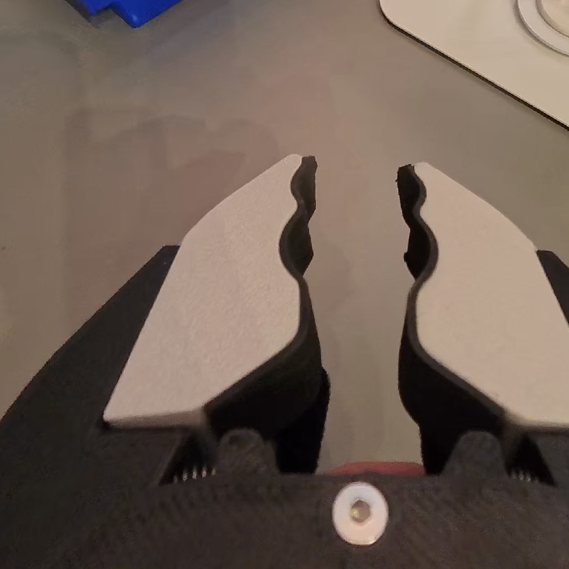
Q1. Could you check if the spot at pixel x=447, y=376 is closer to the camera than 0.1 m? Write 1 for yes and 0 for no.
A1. 1

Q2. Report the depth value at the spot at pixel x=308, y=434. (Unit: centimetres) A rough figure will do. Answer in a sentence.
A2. The spot at pixel x=308, y=434 appears at a camera distance of 20 cm.

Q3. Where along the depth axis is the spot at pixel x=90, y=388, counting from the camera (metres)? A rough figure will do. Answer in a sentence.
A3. The spot at pixel x=90, y=388 lies at roughly 0.07 m from the camera.

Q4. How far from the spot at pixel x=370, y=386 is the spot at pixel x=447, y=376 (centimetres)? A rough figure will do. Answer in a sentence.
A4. The spot at pixel x=370, y=386 lies at a distance from the spot at pixel x=447, y=376 of about 14 cm.

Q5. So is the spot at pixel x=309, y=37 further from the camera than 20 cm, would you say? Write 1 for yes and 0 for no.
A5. 1

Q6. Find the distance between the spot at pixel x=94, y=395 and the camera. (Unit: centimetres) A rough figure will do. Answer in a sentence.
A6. Looking through the camera, the spot at pixel x=94, y=395 is about 7 cm away.

